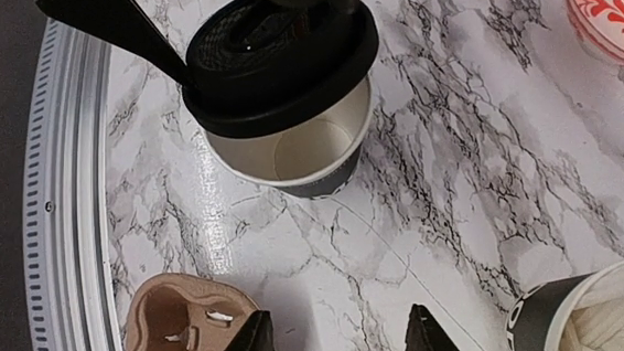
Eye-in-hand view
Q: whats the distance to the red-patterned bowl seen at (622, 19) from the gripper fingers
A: 36.9 cm in a straight line.
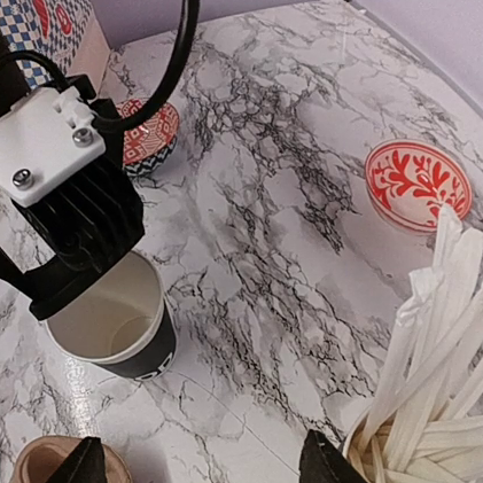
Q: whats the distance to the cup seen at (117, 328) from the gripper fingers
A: 25.8 cm in a straight line.
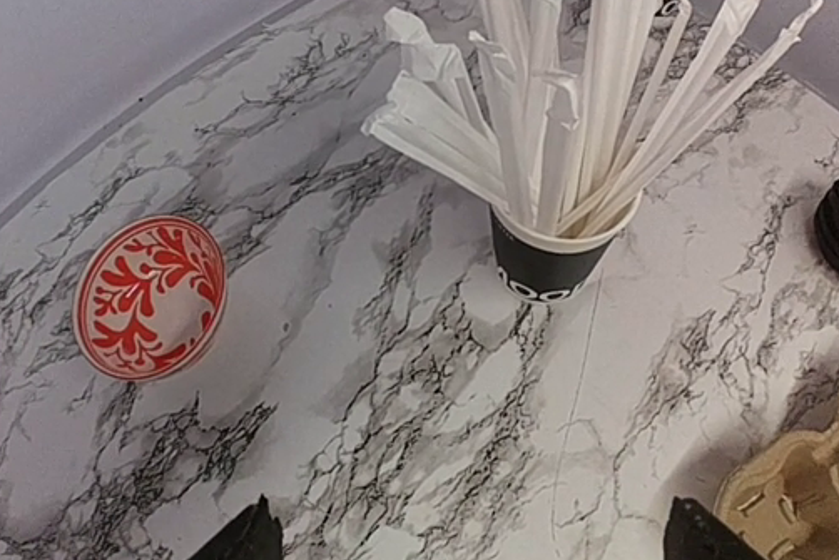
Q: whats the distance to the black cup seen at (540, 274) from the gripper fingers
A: 23.8 cm in a straight line.
